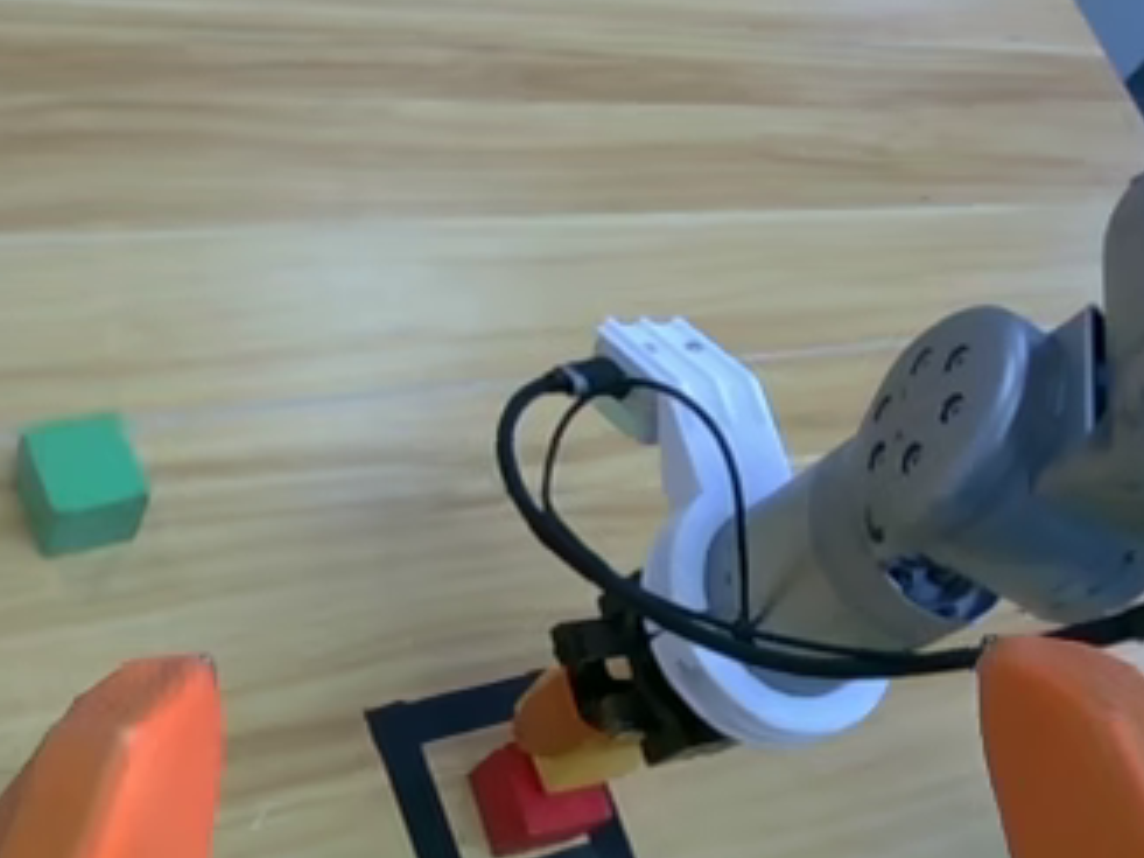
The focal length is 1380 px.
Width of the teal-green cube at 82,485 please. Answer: 4.6 centimetres
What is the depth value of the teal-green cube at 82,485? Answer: 54.4 centimetres
